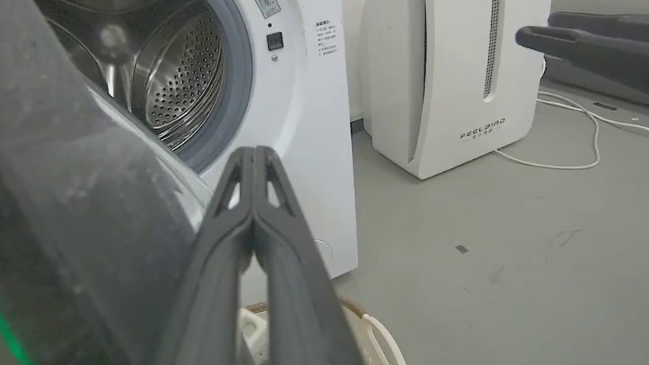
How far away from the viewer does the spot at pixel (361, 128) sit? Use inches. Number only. 49.9
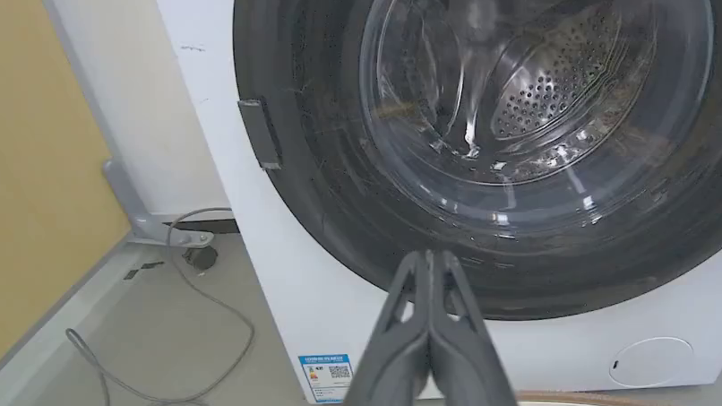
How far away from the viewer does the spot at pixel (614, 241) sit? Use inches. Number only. 16.0
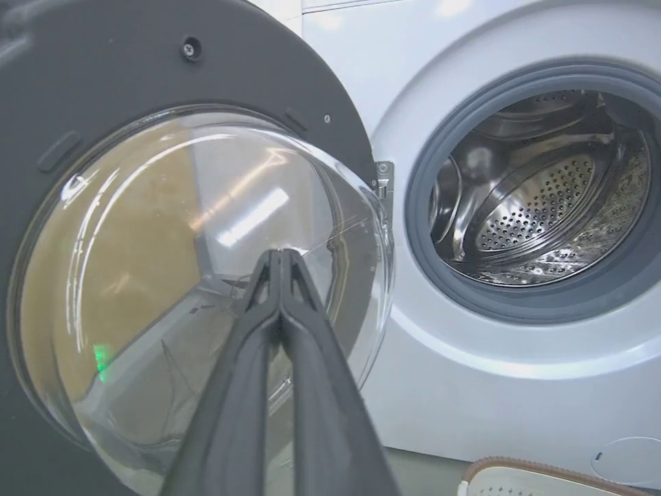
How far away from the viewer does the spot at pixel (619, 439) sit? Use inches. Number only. 21.5
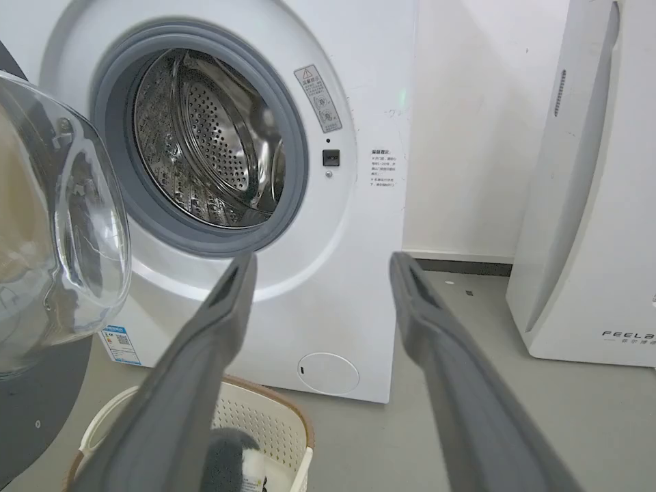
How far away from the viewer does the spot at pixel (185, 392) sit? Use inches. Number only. 2.6
